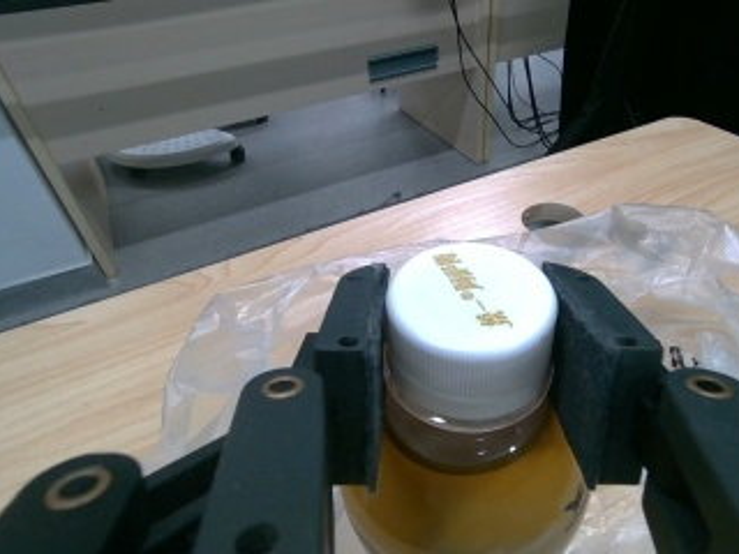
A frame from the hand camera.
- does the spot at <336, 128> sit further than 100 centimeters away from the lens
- Yes.
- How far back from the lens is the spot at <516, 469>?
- 8.5 centimeters.
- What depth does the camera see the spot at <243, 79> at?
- 126.3 centimeters.
